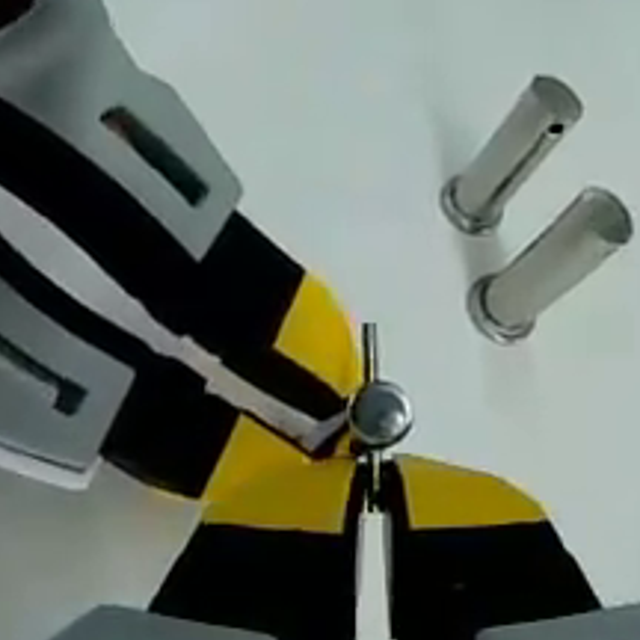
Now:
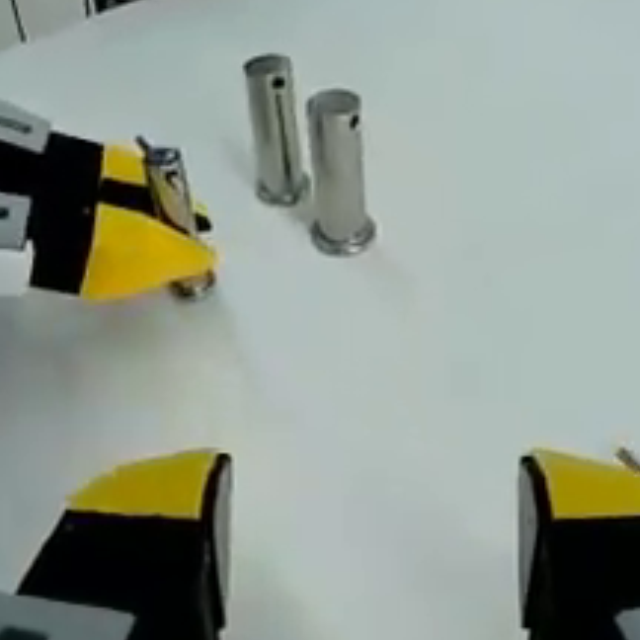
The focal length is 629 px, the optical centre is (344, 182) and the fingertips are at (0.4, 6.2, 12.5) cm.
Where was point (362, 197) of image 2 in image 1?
[551, 301]
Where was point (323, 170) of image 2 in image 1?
[546, 261]
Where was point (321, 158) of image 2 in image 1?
[556, 254]
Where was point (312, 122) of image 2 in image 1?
[576, 221]
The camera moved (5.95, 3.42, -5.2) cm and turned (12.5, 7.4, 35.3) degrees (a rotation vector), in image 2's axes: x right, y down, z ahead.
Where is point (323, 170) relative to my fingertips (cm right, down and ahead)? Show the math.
Same point in image 1: (546, 261)
Lens distortion: small
With the camera's turn undone = (546, 261) rotated by (-12.5, -7.4, -35.3) degrees = (518, 283)
Disparity in x = 518 - 323 = 195 px
Pixels from centre = 518 - 344 = 174 px
Depth = (focal length * move right - pixels from centre * move ahead) / disparity = (629 * 5.95 - 174 * (-5.2)) / 195 = (3742.55 - (-904.8)) / 195 = 4647.35 / 195 = 23.8 cm
Right of the camera = (x - centre x) * depth / focal length = (323 - 344) * 23.8 / 629 = -0.8 cm
Down from the camera = (y - centre y) * depth / focal length = (170 - 182) * 23.8 / 629 = -0.5 cm
From the fingertips = (right, down, depth) - fingertips = (-0.8, -0.5, 23.8) - (0.4, 6.2, 12.5) = (-1.2, -6.7, 11.3) cm
Is that point where the fingertips would close? no
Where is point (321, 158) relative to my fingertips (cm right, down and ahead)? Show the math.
Same point in image 1: (556, 254)
Lens distortion: small
With the camera's turn undone = (556, 254) rotated by (-12.5, -7.4, -35.3) degrees = (521, 271)
Disparity in x = 521 - 321 = 200 px
Pixels from centre = 521 - 344 = 177 px
Depth = (focal length * move right - pixels from centre * move ahead) / disparity = (629 * 5.95 - 177 * (-5.2)) / 200 = (3742.55 - (-920.4)) / 200 = 4662.95 / 200 = 23.3 cm
Right of the camera = (x - centre x) * depth / focal length = (321 - 344) * 23.3 / 629 = -0.9 cm
Down from the camera = (y - centre y) * depth / focal length = (158 - 182) * 23.3 / 629 = -0.9 cm
From the fingertips = (right, down, depth) - fingertips = (-0.9, -0.9, 23.3) - (0.4, 6.2, 12.5) = (-1.3, -7.1, 10.8) cm
Is that point where the fingertips would close? no
